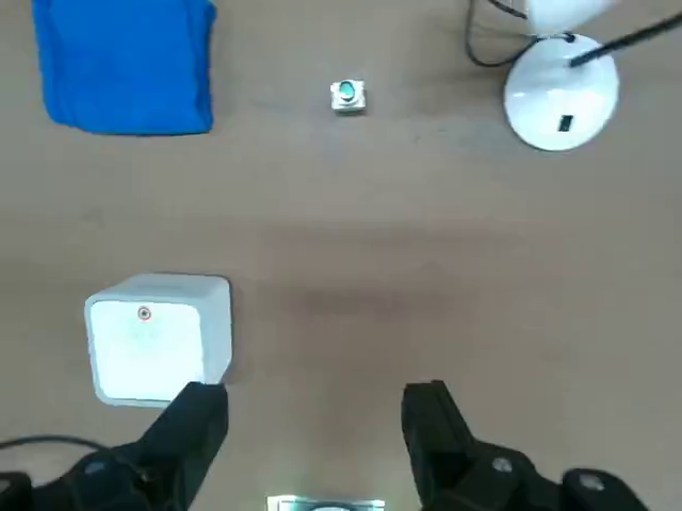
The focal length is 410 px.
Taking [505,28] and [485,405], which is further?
[485,405]

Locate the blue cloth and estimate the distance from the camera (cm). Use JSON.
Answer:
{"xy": [124, 63], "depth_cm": 50.4}

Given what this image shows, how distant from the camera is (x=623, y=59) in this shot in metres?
0.52

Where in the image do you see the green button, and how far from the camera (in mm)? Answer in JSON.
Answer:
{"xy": [347, 95], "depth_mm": 470}

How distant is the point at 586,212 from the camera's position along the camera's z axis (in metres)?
0.56

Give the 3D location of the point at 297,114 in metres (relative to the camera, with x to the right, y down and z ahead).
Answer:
(-0.061, -0.192, 0.542)

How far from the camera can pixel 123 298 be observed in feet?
1.60

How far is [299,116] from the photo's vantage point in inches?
21.35

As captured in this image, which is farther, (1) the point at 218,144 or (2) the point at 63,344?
(2) the point at 63,344

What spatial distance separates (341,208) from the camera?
57.1 centimetres

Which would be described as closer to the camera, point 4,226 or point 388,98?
point 388,98

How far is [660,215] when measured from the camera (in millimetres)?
563

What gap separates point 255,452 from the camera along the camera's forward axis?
67.4 centimetres

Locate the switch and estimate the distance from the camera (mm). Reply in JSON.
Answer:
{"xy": [564, 124], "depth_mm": 514}

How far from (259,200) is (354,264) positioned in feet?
0.53

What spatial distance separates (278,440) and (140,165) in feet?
1.54

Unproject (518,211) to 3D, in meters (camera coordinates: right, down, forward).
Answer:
(0.240, -0.067, 0.566)

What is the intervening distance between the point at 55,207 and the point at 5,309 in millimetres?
187

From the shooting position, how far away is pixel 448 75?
1.724 ft

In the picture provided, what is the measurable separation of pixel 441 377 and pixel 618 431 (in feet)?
0.99
